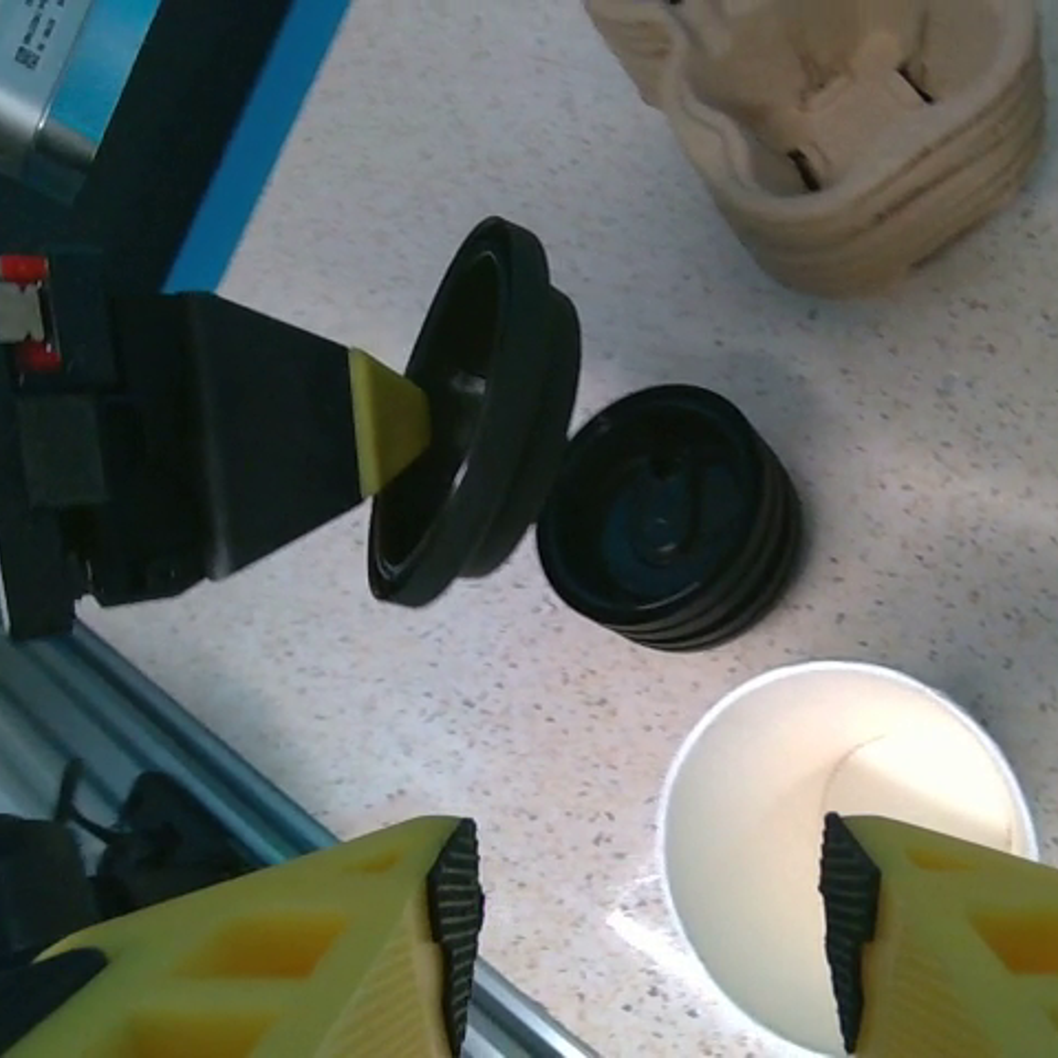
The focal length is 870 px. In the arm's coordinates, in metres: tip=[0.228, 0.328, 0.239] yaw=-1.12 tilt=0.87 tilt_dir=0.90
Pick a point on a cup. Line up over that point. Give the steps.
Cup: pixel (728, 794)
Going straight down, the gripper lands at: (957, 818)
Offset right in the picture ≈ -0.048 m
Offset up in the picture ≈ 0.007 m
Picture right, in the arm's axes = (cos(yaw), sin(yaw)) = (cos(-1.12), sin(-1.12)) = (0.436, -0.900)
Picture up, in the arm's axes = (-sin(yaw), cos(yaw)) = (0.900, 0.436)
Move = offset right · picture right + offset up · picture up = -0.048 · (0.436, -0.900) + 0.007 · (0.900, 0.436) = (-0.015, 0.046) m
Goal = tip + move = (0.228, 0.328) + (-0.015, 0.046) = (0.213, 0.374) m
Distance to move = √((-0.015)² + 0.046²) = 0.048 m
Lined up to begin with (within 0.02 m)? 0.048 ≥ 0.02, so no
